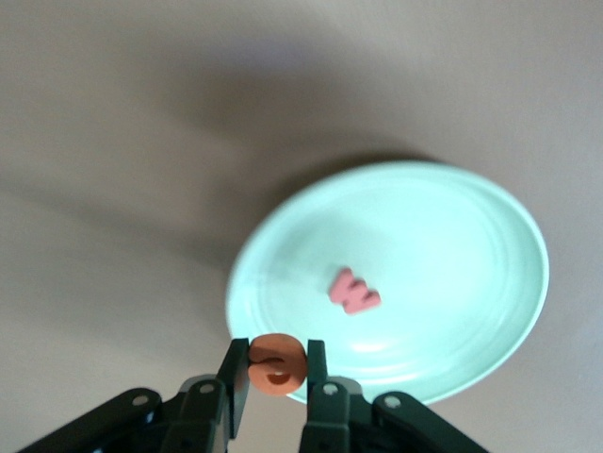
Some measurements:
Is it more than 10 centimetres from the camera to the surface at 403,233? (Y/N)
Y
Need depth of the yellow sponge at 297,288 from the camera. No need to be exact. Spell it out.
no yellow sponge in view
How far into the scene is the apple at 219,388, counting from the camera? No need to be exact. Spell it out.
apple not found
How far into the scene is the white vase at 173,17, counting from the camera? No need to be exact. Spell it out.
not in the image
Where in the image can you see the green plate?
452,245
